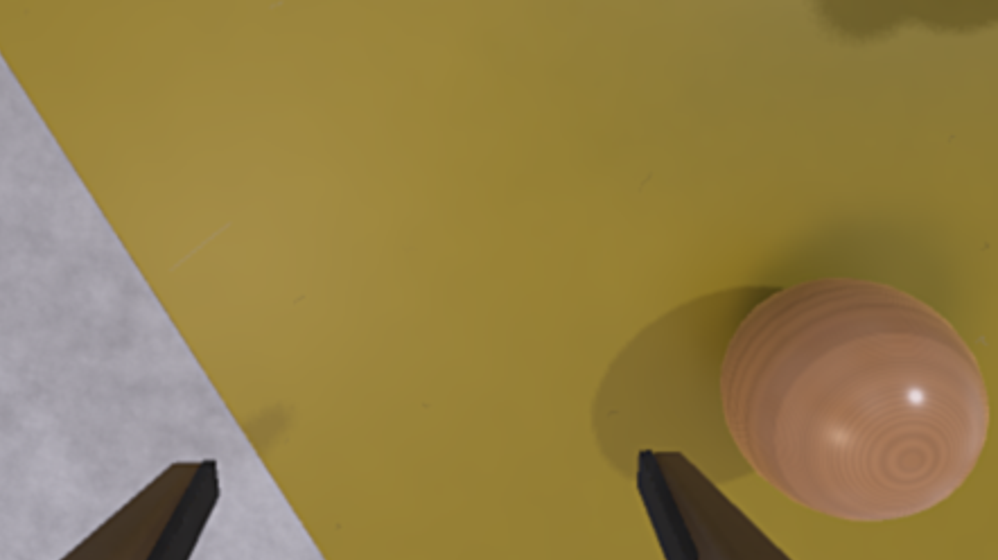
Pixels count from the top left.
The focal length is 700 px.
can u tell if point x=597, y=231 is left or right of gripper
It's right for point x=597, y=231.

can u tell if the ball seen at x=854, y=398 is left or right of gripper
It's right for the ball seen at x=854, y=398.

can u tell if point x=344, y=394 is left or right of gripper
It's left for point x=344, y=394.

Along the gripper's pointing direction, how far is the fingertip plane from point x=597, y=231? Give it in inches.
4.8 inches forward.

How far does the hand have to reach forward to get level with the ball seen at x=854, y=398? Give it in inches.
Looks like 2.3 inches.

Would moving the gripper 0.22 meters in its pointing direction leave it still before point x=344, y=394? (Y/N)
N

